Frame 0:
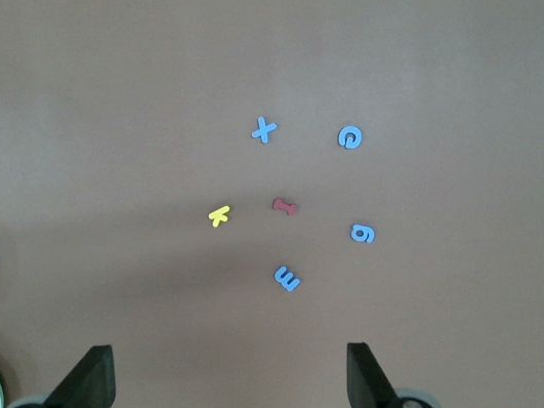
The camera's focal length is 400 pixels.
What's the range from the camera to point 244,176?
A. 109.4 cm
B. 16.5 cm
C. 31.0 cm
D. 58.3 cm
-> D
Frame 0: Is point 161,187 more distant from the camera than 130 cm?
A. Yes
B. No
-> B
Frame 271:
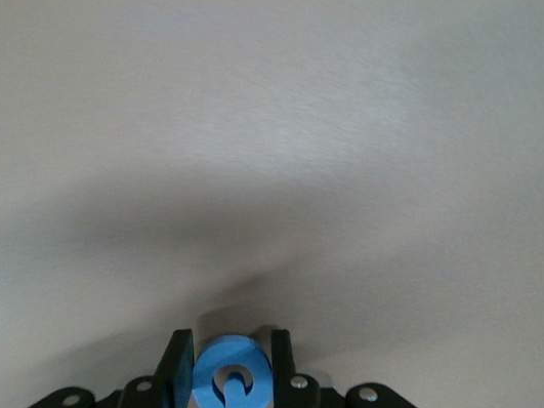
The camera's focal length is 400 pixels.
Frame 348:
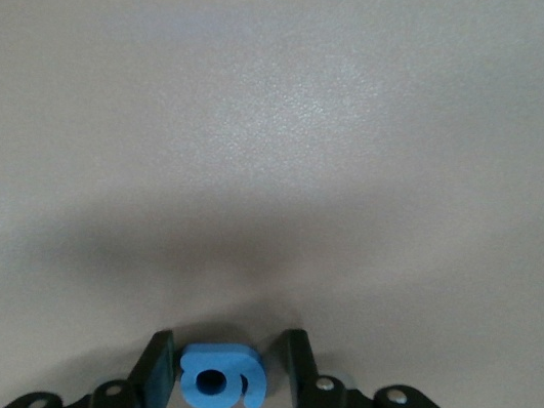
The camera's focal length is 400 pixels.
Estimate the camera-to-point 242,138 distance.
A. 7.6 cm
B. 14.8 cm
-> B
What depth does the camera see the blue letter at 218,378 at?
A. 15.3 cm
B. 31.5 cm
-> A
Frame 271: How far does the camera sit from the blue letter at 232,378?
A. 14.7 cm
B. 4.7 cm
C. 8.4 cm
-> A
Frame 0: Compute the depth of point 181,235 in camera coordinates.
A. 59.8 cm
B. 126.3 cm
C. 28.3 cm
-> A
